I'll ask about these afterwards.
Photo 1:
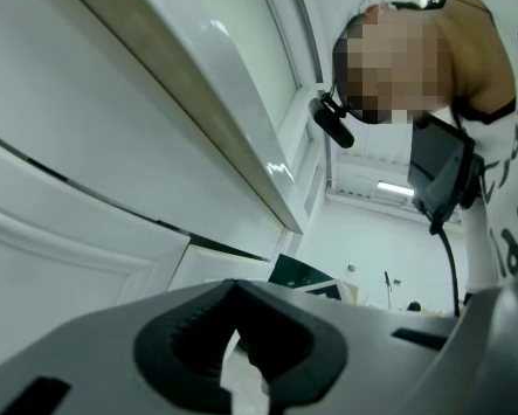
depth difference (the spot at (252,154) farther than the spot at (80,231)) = 8.1 cm
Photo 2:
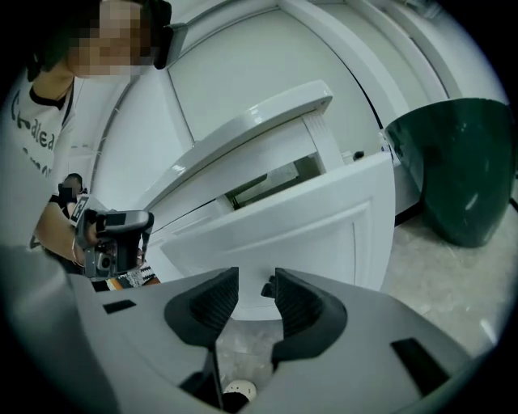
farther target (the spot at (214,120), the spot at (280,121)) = The spot at (214,120)
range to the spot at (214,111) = 85.1 cm
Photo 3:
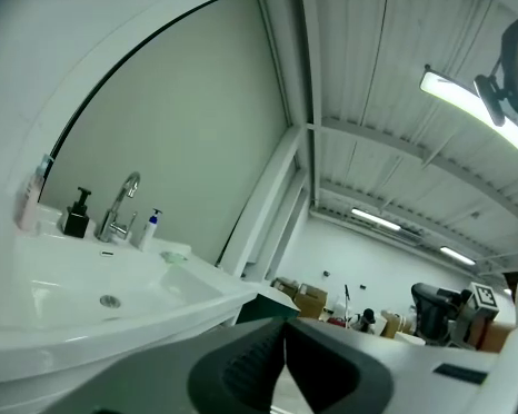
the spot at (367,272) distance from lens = 334.3 cm
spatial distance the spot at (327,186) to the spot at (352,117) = 169.7 cm
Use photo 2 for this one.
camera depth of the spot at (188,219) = 35.4 cm
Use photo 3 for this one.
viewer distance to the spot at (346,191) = 315.9 cm
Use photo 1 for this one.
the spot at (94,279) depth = 9.3 cm
